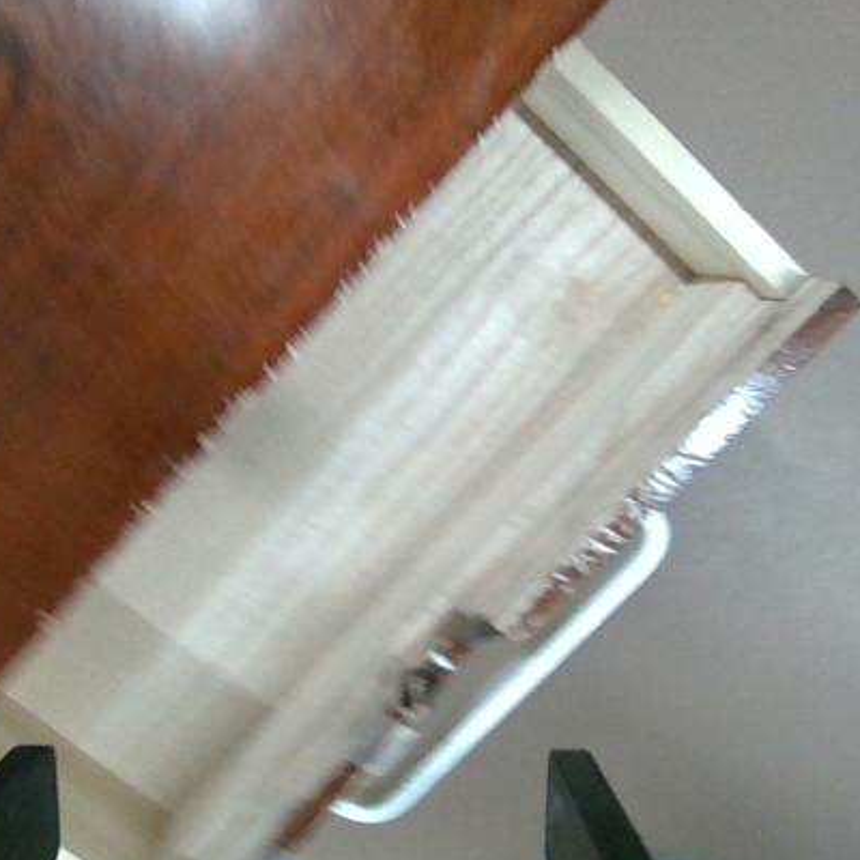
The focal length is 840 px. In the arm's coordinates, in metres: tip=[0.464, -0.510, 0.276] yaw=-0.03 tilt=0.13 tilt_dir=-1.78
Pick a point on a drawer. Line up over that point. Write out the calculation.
Drawer: pixel (542, 351)
Going straight down, the gripper lands at: (337, 545)
Offset right in the image ≈ 0.077 m
Offset up in the image ≈ 0.073 m
Image right, in the arm's axes = (cos(yaw), sin(yaw)) = (cos(-0.03), sin(-0.03)) = (1.000, -0.030)
Image up, in the arm's axes = (-sin(yaw), cos(yaw)) = (0.030, 1.000)
Move = offset right · image right + offset up · image up = 0.077 · (1.000, -0.030) + 0.073 · (0.030, 1.000) = (0.079, 0.071) m
New position = tip + move = (0.464, -0.510) + (0.079, 0.071) = (0.543, -0.439) m
Length of the move = √(0.079² + 0.071²) = 0.106 m
Lined up before moving (within 0.02 m)? 0.106 ≥ 0.02, so no
